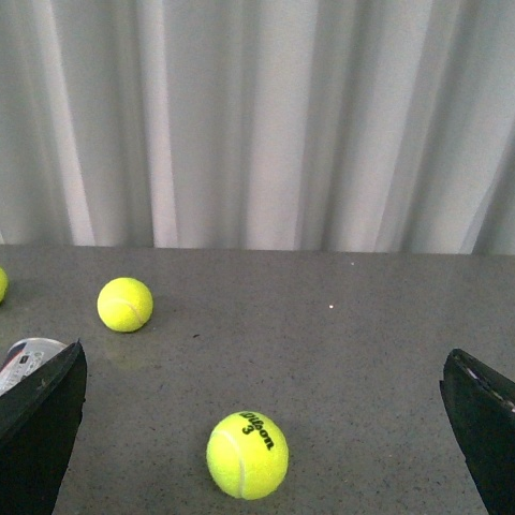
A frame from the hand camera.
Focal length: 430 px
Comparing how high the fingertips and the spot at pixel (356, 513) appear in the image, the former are higher.
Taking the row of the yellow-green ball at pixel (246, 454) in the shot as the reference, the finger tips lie above it.
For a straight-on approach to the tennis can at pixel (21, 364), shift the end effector 19 cm left and 21 cm down.
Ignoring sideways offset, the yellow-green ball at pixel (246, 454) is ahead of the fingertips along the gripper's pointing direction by 12 cm.
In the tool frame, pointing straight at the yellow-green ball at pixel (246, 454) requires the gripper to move down.
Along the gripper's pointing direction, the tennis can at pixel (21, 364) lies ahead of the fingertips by 21 cm.
